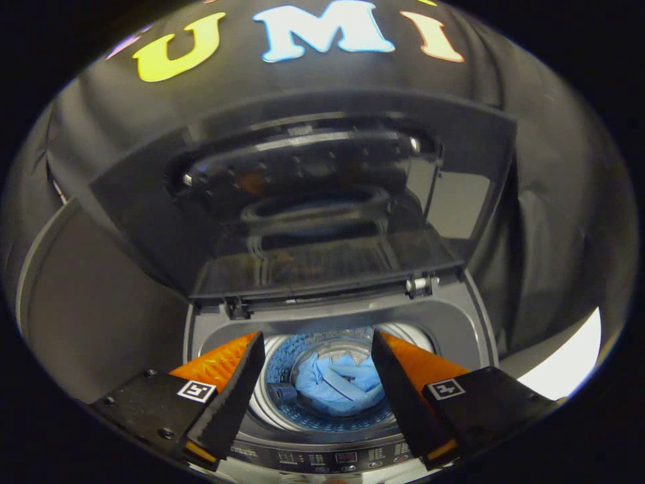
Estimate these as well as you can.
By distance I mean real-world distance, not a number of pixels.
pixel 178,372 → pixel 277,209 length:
0.15 metres
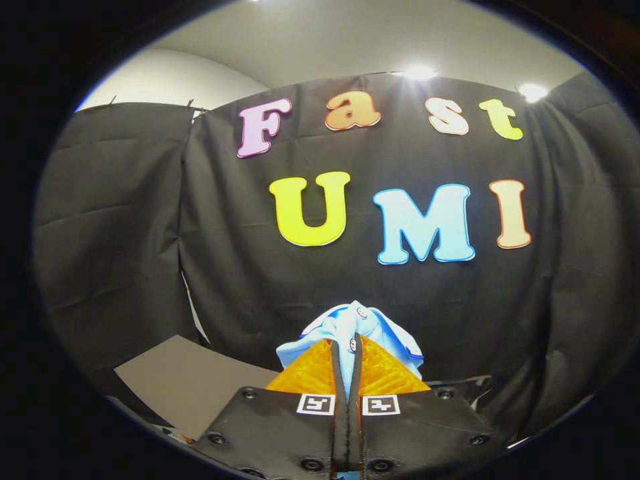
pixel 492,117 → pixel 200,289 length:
1.60 metres
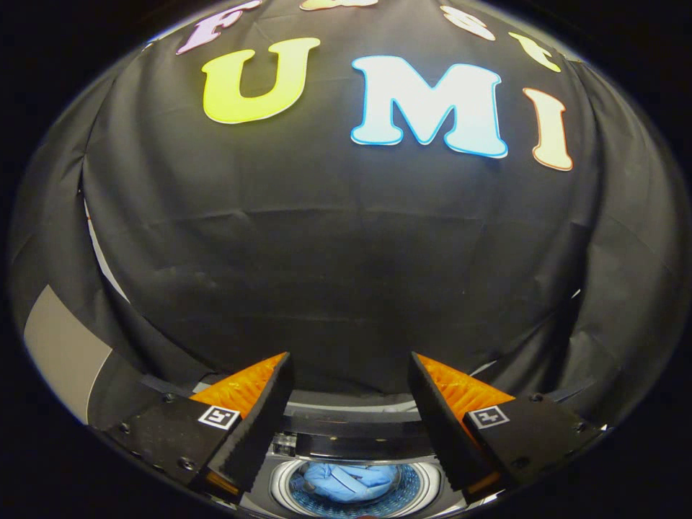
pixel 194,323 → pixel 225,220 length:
0.43 metres
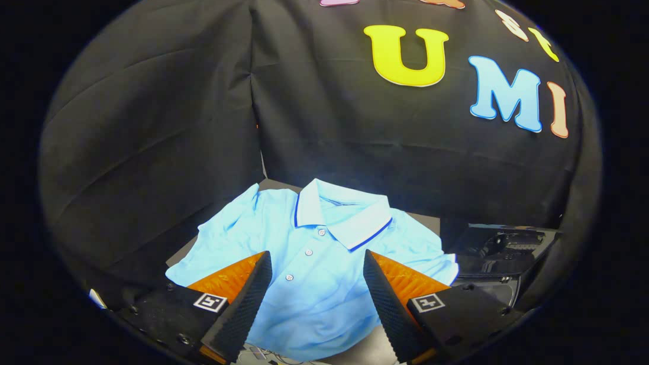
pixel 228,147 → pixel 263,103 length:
0.24 metres
